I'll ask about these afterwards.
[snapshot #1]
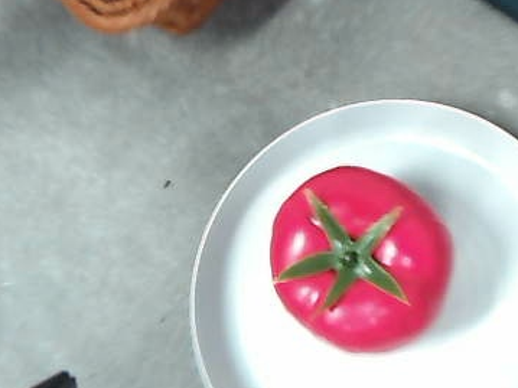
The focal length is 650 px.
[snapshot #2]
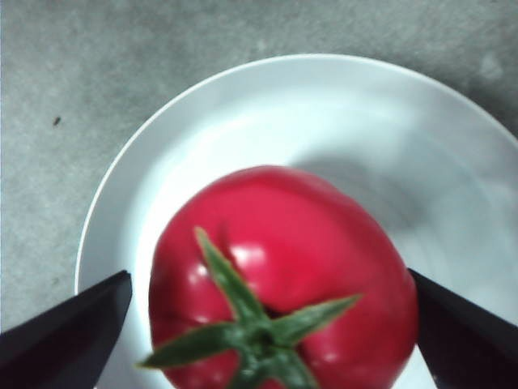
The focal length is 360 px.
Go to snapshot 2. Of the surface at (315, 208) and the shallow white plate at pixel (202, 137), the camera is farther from the shallow white plate at pixel (202, 137).
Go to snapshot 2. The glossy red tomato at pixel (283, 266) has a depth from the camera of 8.5 cm.
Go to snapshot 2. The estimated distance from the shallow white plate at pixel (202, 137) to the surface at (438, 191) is 9.6 cm.
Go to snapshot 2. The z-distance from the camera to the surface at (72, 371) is 9.2 cm.
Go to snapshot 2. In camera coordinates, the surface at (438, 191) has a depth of 13.7 cm.
